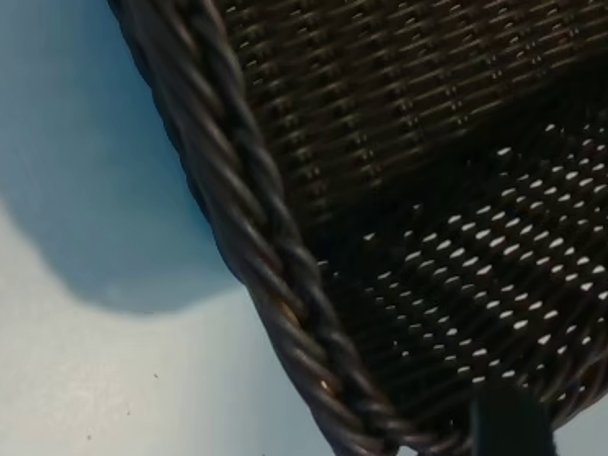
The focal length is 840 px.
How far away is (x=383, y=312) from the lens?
198mm

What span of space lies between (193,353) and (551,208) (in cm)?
9.6

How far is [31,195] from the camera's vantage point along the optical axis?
7.29 inches

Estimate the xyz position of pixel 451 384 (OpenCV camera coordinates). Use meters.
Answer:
(0.030, 0.032, 0.176)

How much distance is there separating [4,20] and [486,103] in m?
0.122

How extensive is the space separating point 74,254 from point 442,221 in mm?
89

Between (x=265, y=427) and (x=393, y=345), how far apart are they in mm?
57

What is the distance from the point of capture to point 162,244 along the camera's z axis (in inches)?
8.01

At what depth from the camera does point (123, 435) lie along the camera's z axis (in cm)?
20.6

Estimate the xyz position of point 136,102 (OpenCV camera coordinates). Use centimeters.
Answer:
(-3.8, -2.9, 19.4)

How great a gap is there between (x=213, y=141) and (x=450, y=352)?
7.5 cm

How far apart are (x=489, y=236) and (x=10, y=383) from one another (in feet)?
0.377

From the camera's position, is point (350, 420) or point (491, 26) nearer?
point (350, 420)

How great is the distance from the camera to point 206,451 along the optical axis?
21.9 centimetres

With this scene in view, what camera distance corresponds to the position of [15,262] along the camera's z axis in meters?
0.186

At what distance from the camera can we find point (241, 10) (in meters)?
0.190

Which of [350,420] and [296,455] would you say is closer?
[350,420]

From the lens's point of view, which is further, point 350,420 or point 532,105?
point 532,105

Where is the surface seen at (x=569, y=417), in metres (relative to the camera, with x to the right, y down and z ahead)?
(0.055, 0.039, 0.178)

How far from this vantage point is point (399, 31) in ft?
0.687

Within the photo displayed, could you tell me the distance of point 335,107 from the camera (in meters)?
0.205
